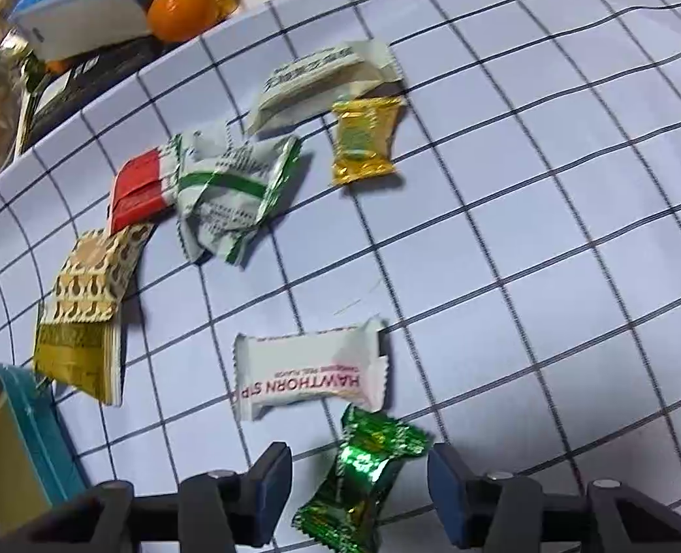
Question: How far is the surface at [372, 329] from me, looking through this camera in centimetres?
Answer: 18.3 centimetres

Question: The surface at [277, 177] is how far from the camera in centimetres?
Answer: 21.4 centimetres

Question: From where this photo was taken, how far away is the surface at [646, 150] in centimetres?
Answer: 17.5 centimetres

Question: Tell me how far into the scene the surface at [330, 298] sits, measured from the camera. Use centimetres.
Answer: 20.2 centimetres

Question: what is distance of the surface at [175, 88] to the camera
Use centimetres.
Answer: 24.7 centimetres

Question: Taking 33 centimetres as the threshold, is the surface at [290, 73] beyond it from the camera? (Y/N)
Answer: N

